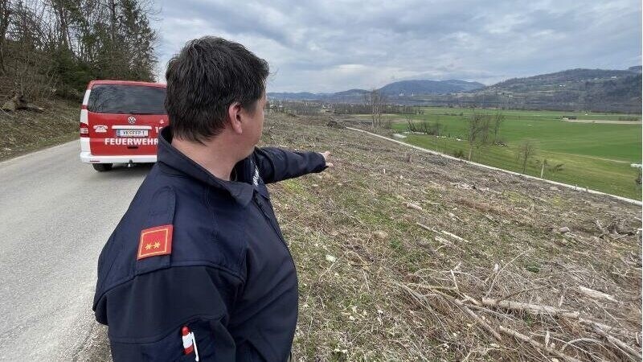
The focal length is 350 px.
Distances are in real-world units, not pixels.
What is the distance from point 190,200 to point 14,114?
52.4ft

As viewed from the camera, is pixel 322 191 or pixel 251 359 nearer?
pixel 251 359

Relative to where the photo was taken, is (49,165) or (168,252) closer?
(168,252)

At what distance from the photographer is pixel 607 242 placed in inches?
365

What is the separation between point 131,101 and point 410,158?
576 inches

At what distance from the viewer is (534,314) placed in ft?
14.6

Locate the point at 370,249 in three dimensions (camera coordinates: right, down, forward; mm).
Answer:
(776, 1079, 5543)

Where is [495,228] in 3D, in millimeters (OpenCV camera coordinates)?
(4268, 1173, 8656)

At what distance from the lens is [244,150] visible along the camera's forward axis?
1460mm

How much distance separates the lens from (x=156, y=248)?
1.02 m

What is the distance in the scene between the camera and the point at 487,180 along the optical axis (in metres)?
16.6

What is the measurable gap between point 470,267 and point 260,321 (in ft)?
17.4

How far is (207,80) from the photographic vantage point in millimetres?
1263

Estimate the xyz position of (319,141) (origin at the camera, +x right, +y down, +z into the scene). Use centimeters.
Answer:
(-10, -206, 1831)

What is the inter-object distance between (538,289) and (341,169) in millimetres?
6582

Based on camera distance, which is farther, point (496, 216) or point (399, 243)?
point (496, 216)

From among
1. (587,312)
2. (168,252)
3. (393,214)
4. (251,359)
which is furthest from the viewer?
(393,214)

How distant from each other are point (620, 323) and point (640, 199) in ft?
95.0

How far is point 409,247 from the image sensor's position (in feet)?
19.7

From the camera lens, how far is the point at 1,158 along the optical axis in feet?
29.2

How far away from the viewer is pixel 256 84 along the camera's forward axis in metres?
1.38

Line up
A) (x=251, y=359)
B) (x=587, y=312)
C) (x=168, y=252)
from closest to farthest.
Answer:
(x=168, y=252)
(x=251, y=359)
(x=587, y=312)

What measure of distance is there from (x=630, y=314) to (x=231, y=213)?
6.45 meters
